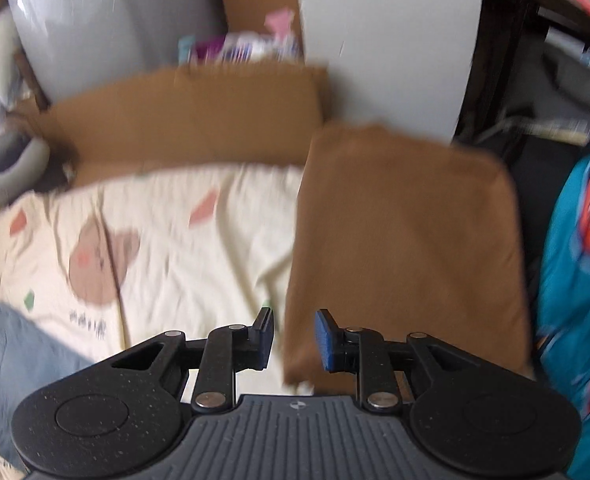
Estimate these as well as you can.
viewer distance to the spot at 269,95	37.4 cm.
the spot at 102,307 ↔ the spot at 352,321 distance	39.2 cm.
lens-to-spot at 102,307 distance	38.7 cm.
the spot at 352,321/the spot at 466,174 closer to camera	The spot at 352,321.
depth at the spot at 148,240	45.3 cm.
